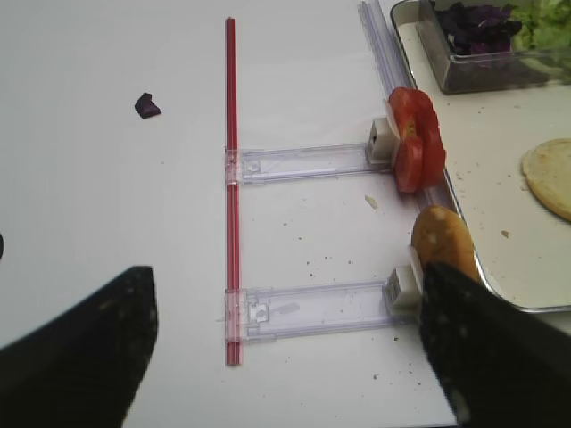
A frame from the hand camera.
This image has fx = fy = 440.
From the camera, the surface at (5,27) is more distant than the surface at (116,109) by 3.3 inches.
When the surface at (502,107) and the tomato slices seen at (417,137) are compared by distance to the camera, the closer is the tomato slices seen at (417,137).
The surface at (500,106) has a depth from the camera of 17.2 inches.
